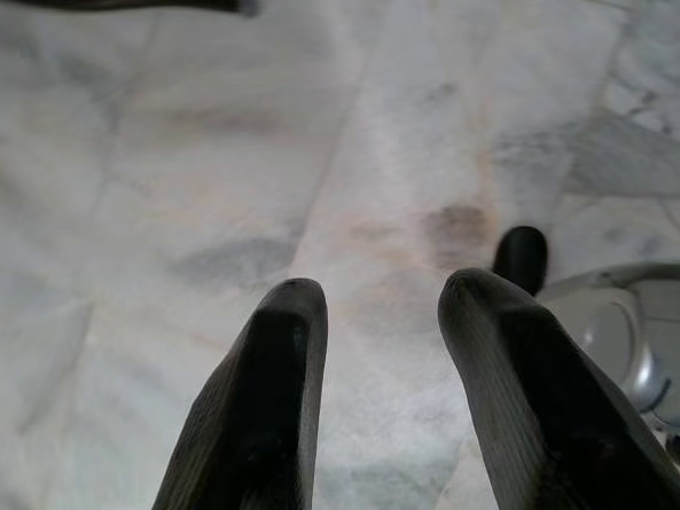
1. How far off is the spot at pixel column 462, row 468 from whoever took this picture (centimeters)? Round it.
About 65 cm
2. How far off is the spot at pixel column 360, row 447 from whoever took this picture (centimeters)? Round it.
About 68 cm
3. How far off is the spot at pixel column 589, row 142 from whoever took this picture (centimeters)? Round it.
About 63 cm
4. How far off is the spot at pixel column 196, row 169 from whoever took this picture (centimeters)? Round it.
About 76 cm
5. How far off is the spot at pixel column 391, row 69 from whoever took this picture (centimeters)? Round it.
About 68 cm
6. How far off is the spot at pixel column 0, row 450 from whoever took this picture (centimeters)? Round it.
About 81 cm
